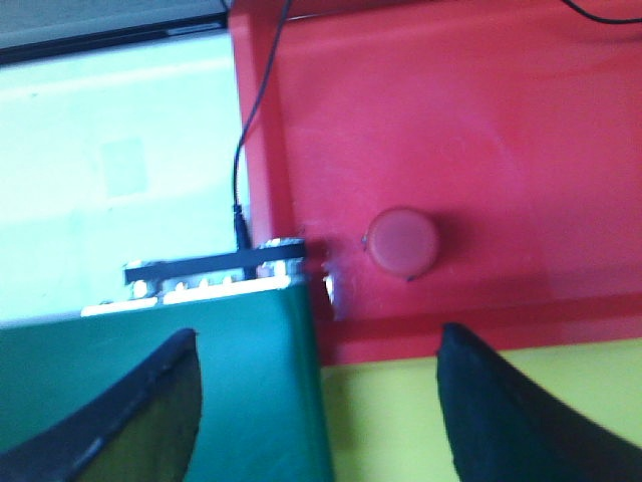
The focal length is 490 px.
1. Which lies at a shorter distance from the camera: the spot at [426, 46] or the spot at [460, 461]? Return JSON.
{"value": "spot at [460, 461]"}
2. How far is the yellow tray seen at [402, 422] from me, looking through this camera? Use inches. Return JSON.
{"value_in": 12.8}
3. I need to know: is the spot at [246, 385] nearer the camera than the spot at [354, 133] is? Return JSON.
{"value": true}
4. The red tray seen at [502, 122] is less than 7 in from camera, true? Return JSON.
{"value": false}
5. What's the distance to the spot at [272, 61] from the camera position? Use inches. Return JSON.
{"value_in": 13.4}
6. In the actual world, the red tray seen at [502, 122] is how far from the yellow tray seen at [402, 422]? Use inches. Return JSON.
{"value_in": 8.3}
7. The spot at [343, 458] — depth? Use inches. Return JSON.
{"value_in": 12.9}
